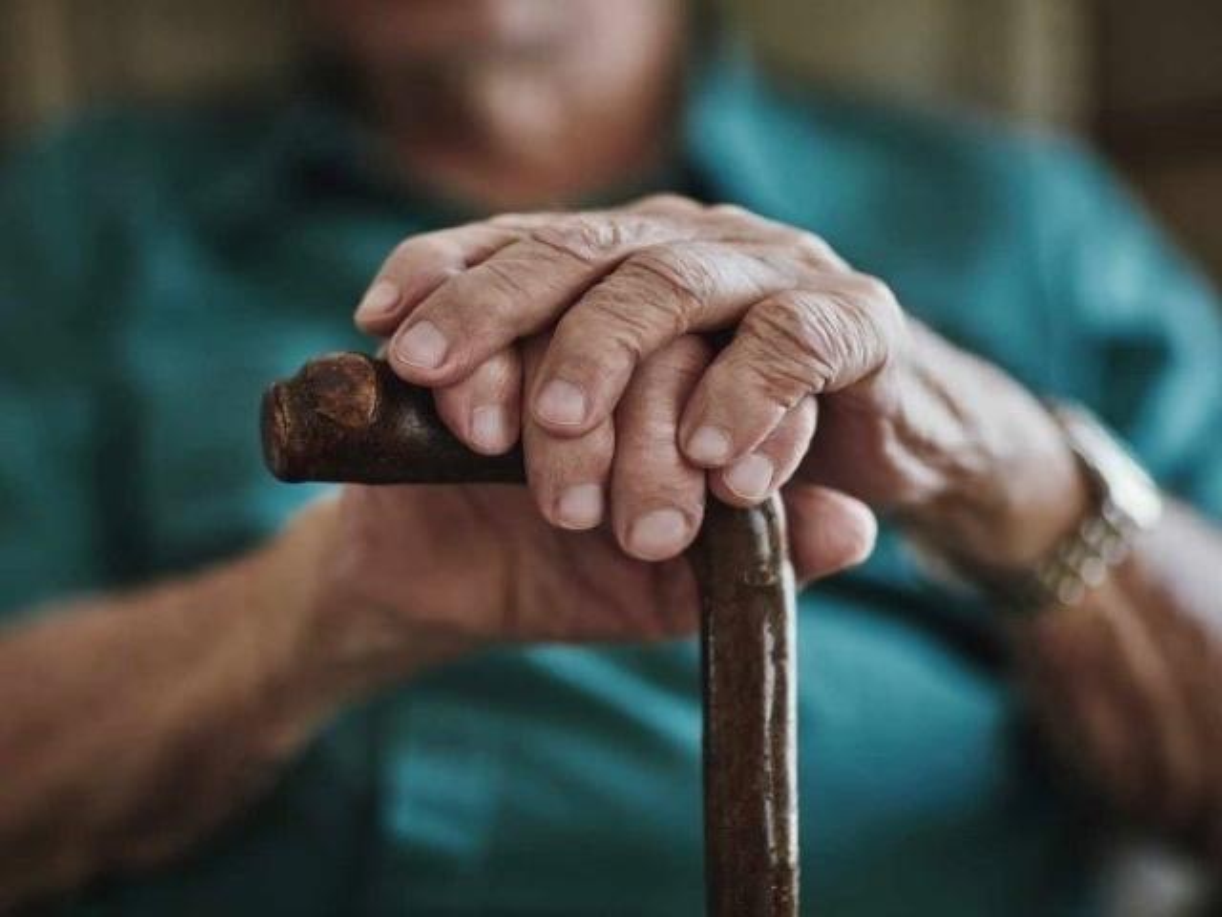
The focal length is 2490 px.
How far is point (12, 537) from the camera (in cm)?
88.9
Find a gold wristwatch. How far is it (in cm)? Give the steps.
Location: (1083, 543)
Edges: (984, 595), (1140, 467)
Size in pixels = √((1140 - 984)² + (595 - 467)²) = 202 px
Physical size ≈ 6.2 cm
Depth = focal length × physical size / size in pixels = 2490 × 6.2 / 202 = 76.4 cm
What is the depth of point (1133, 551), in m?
0.789
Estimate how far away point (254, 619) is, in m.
0.764
